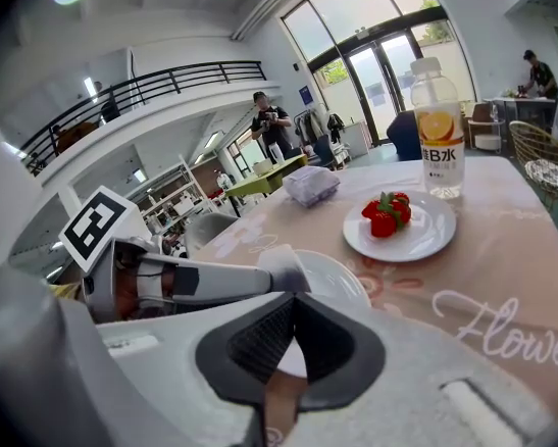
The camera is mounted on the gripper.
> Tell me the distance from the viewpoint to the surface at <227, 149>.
Close to 501.5 cm.
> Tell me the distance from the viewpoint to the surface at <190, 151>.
Close to 446.6 cm.
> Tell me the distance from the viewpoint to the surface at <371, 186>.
Close to 28.6 cm.
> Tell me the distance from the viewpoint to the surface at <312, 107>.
Close to 325.8 cm.
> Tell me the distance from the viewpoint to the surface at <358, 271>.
Close to 15.7 cm.
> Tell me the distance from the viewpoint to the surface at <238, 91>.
Close to 292.6 cm.
